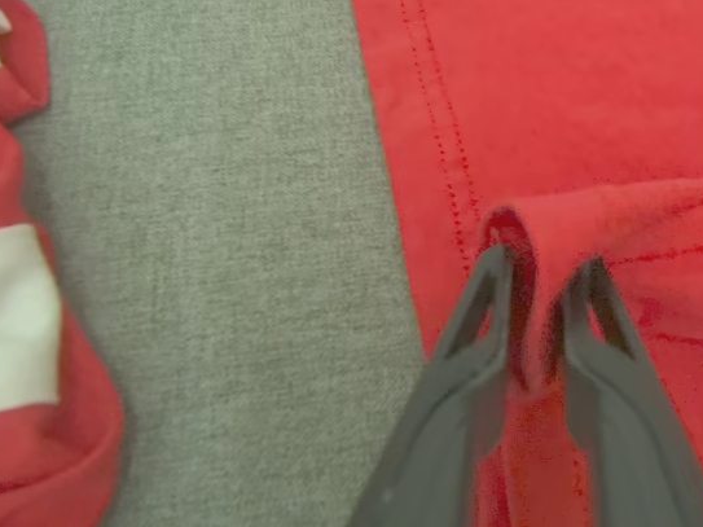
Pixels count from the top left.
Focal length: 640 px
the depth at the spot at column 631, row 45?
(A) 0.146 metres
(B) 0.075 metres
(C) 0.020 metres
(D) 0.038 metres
(A)
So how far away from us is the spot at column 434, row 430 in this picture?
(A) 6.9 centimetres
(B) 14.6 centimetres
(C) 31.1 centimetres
(A)
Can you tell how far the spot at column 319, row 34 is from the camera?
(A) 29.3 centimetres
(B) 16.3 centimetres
(B)
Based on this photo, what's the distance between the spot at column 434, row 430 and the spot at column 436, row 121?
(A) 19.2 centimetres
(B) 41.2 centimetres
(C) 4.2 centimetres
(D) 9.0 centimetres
(D)
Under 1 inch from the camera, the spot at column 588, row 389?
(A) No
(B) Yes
(A)
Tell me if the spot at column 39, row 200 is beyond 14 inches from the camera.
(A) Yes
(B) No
(B)
